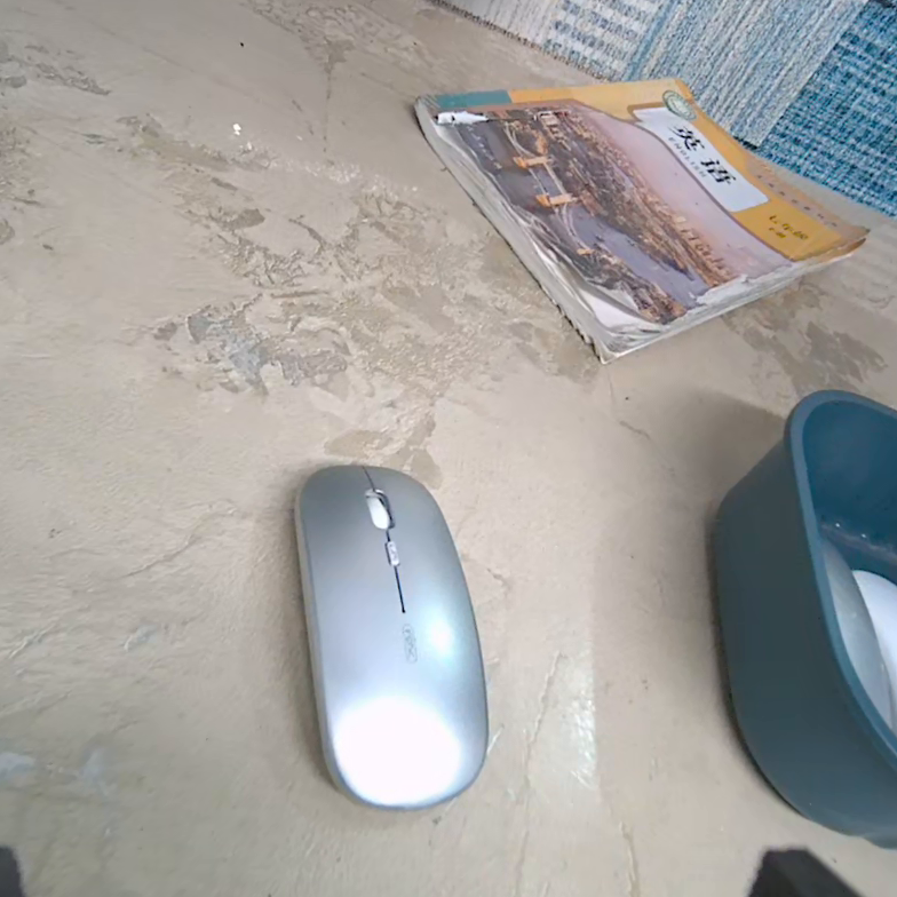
Input: Give me the width of the silver mouse seen at [397, 661], please.
[A] 0.053 m [B] 0.316 m [C] 0.096 m [D] 0.174 m
Output: A
Input: Actual length of the silver mouse seen at [397, 661], please.
[A] 0.103 m [B] 0.056 m
Output: A
